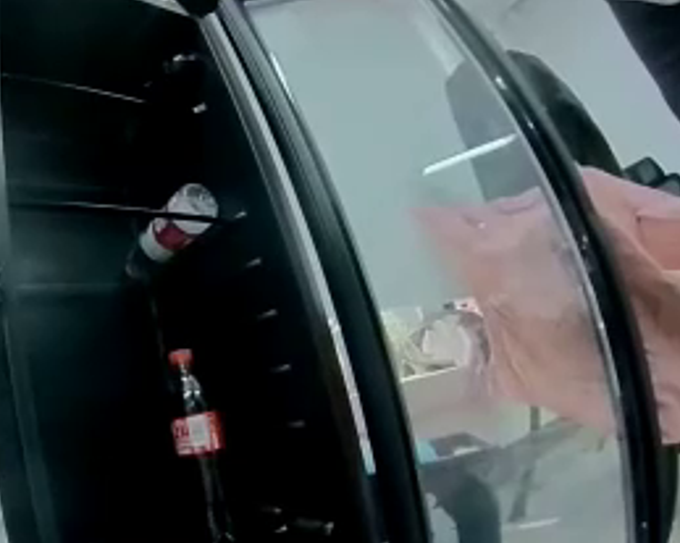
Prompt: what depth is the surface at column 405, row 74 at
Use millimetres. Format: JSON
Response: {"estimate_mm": 729}

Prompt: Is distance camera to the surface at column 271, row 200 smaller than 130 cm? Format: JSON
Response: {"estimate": true}

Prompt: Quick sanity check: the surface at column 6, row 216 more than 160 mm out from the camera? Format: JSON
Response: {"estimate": true}

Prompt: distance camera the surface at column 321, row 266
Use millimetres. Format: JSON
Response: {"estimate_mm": 509}

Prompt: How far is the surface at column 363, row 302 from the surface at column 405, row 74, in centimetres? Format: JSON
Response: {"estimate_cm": 45.9}

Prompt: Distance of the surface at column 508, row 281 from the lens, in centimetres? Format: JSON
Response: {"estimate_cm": 69.9}

